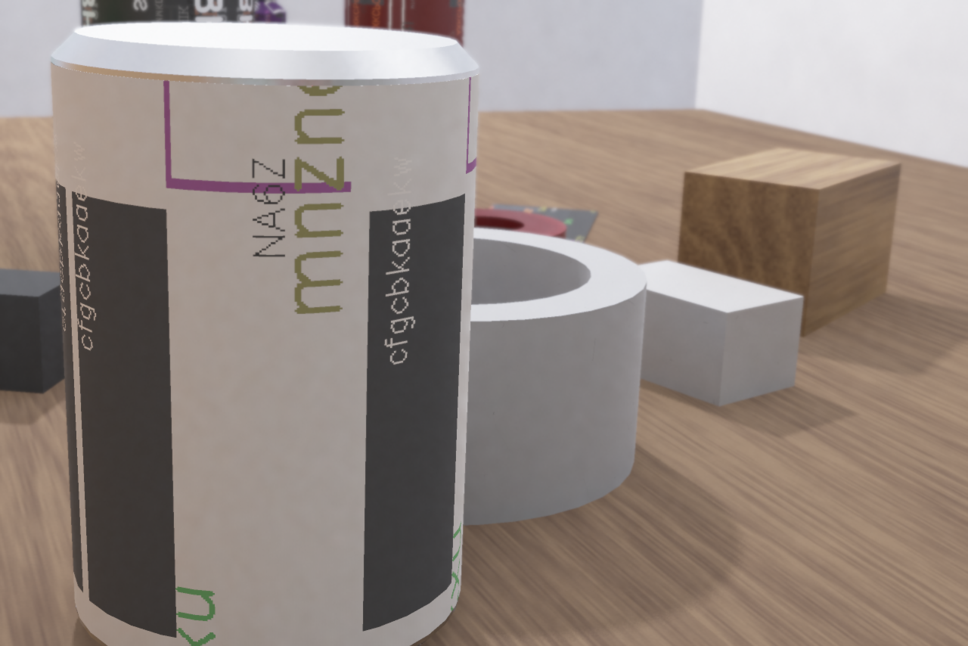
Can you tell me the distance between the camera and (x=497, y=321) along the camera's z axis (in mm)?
297

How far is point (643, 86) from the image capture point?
3479 mm

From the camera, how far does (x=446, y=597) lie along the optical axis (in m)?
0.25

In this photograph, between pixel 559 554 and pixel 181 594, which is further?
pixel 559 554

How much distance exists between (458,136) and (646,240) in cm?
40.3

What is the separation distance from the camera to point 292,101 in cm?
20.6

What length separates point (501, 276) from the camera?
381 mm

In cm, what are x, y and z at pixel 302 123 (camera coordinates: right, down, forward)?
(-2.8, -3.0, 20.8)

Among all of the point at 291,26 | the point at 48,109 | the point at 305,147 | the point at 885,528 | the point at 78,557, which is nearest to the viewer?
the point at 305,147

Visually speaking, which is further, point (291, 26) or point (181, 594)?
point (291, 26)

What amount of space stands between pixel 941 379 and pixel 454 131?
0.26m

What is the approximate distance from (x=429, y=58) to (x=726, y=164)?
0.30 meters

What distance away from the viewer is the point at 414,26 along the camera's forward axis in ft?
1.88

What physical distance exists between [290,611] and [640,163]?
653 mm

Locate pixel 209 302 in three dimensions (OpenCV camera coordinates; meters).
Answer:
(-0.043, -0.003, 0.214)

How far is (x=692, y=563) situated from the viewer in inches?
11.54

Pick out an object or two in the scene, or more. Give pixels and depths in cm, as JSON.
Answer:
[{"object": "block", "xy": [718, 334], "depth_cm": 39.3}]

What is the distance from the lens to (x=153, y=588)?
0.23 metres
